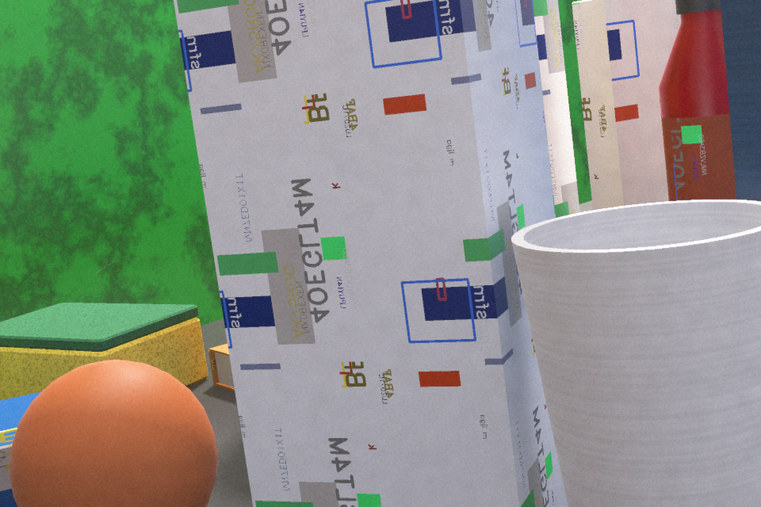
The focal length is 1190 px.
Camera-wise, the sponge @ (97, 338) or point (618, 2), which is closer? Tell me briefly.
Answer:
The sponge @ (97, 338) sits closer.
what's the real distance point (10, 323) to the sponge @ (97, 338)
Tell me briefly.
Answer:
Roughly 9.1 centimeters.
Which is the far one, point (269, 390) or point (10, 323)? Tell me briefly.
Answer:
Point (10, 323) lies farther out.
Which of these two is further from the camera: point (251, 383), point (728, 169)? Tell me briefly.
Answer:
Point (728, 169) is more distant.
